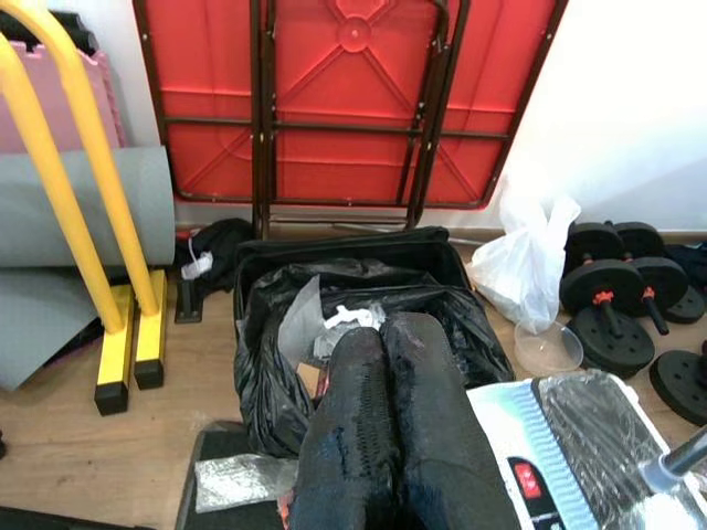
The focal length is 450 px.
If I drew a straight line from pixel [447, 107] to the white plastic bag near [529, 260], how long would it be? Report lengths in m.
0.463 meters
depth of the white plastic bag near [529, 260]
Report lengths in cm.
120.6 centimeters
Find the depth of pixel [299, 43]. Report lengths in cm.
92.7 centimeters
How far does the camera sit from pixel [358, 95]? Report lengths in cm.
101.9 centimeters
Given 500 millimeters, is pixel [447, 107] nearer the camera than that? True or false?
false
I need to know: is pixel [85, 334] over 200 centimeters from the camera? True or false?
false
